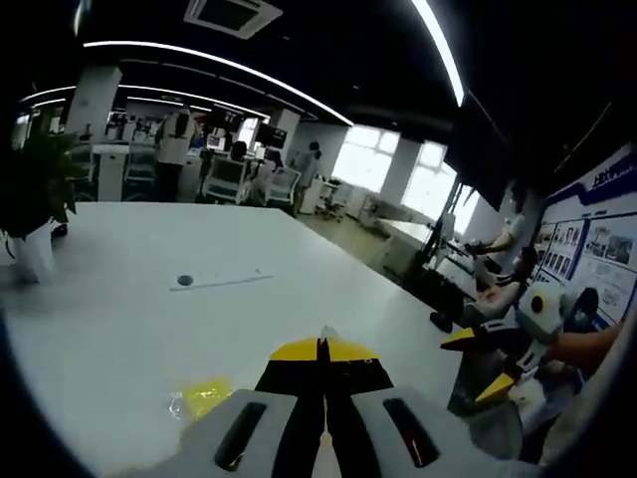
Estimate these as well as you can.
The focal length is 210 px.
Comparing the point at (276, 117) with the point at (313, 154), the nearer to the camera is the point at (313, 154).
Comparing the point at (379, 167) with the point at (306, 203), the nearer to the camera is the point at (306, 203).
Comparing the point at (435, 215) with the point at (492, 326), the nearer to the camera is the point at (492, 326).
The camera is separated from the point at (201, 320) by 0.34 meters.
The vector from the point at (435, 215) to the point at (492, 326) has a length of 4.70 meters.
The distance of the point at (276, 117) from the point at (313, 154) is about 3.64 meters.
